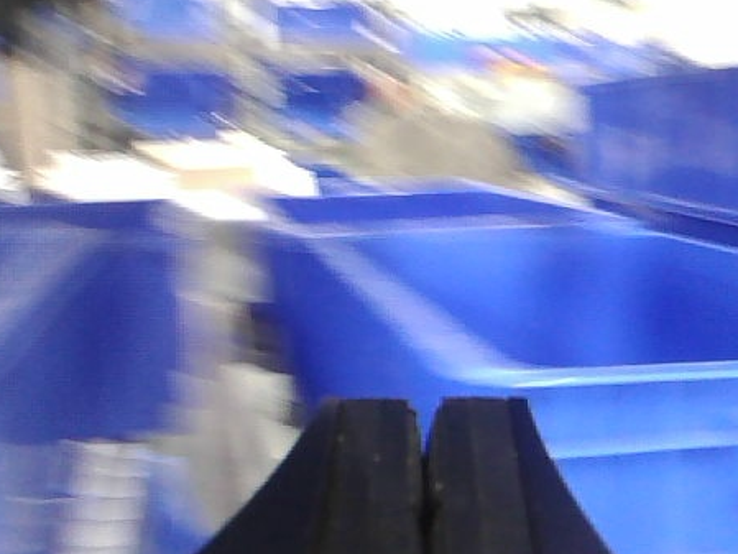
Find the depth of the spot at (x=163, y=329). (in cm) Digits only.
67.8
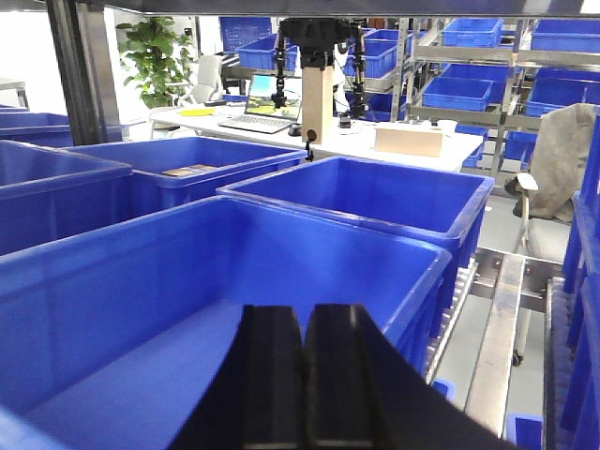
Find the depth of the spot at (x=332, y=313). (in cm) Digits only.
11.1
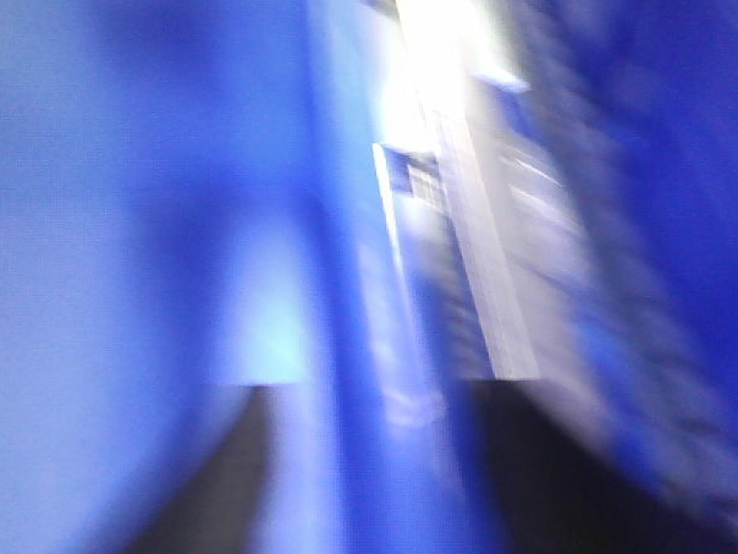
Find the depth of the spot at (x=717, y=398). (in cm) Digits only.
32.9
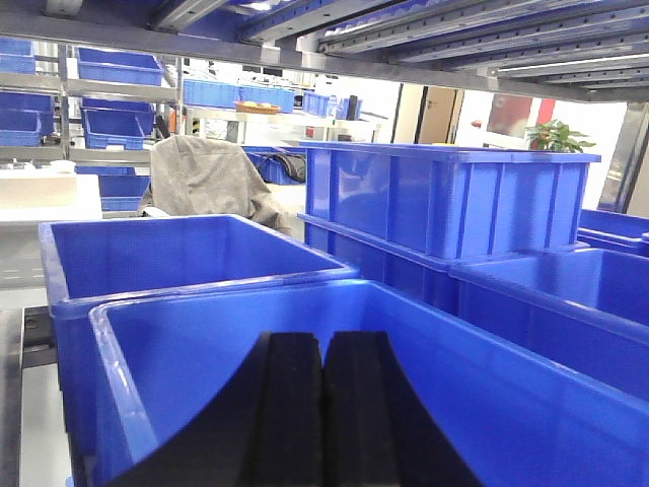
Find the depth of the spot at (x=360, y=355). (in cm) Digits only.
10.5
